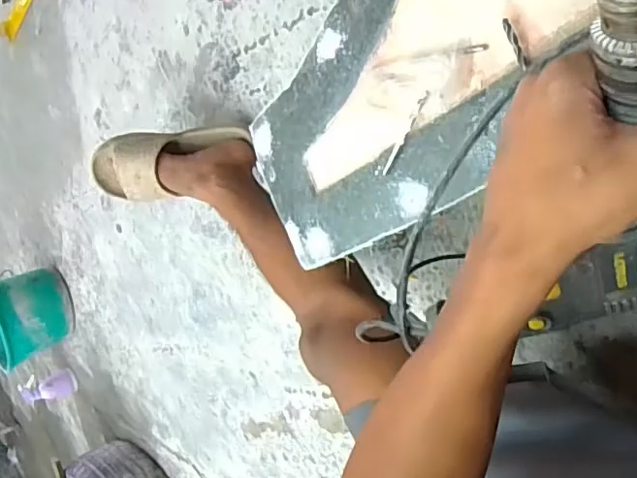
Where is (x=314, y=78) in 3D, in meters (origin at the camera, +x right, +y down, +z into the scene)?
(-0.011, -0.168, 0.617)

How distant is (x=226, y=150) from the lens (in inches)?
35.46

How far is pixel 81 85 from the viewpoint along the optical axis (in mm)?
1338

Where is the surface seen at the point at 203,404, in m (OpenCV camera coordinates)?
(-0.266, 0.350, 1.270)

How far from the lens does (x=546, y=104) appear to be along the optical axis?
0.25 meters

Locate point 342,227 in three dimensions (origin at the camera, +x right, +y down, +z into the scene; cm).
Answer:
(2.5, -1.2, 63.5)

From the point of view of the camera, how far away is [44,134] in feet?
5.09

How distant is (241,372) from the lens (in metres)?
1.14

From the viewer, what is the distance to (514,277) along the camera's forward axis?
0.851 ft

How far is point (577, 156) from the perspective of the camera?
0.787ft

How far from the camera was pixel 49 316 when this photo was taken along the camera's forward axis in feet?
5.27

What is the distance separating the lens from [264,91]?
92.8 cm
